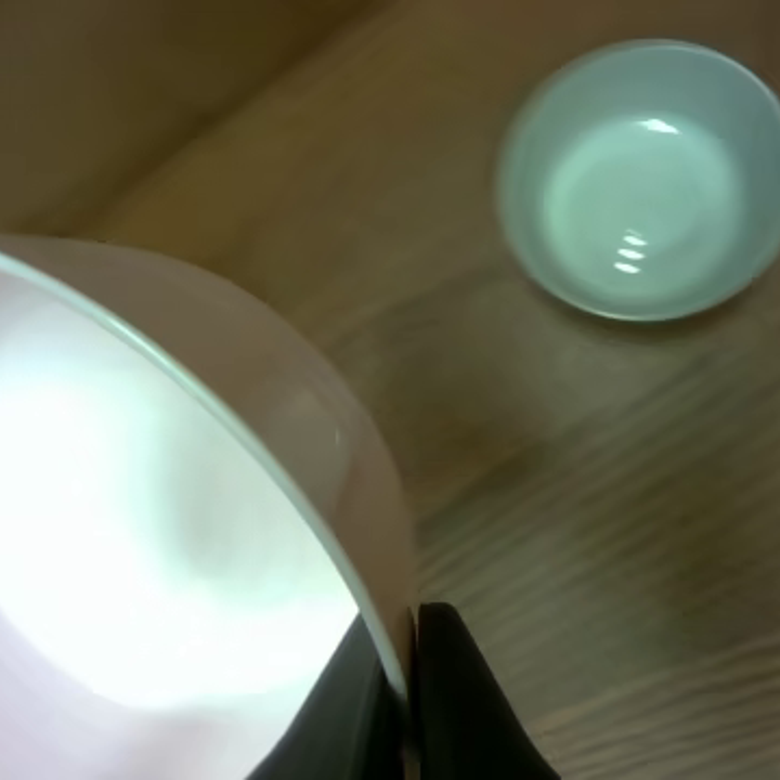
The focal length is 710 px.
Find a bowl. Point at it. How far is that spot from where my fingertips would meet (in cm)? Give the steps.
Where the fingertips would meet: at (397, 645), depth: about 9.5 cm
Bowl: at (653, 163), depth: about 34.1 cm
Ahead = object depth - fingertip depth = 34.1 - 9.5 = 24.6 cm
Right of the fingertips: about 12.4 cm
Down from the fingertips: about -14.4 cm
Straight-line distance = sqrt(ahead^2 + right^2 + down^2) = sqrt(24.6^2 + 12.4^2 + (-14.4)^2) = 31.1 cm
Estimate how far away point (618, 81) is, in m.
0.32
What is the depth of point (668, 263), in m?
0.34
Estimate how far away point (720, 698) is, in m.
0.32
